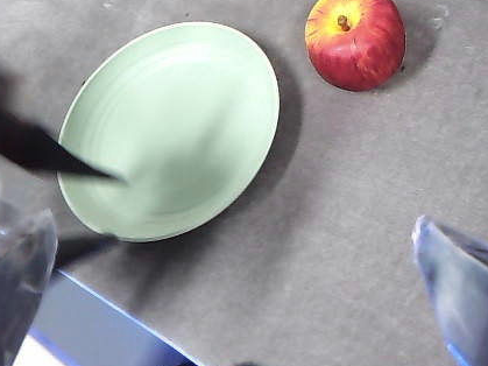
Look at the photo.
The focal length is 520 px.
Any idea how wide the green plate is?
a. 13.2 centimetres b. 5.8 centimetres c. 8.7 centimetres d. 20.0 centimetres
Answer: d
Depth estimate for the green plate, please.
a. 69.6 centimetres b. 45.2 centimetres
Answer: b
If I'm looking through this camera, how far away is the apple?
a. 24.8 centimetres b. 35.1 centimetres c. 17.4 centimetres d. 49.9 centimetres
Answer: b
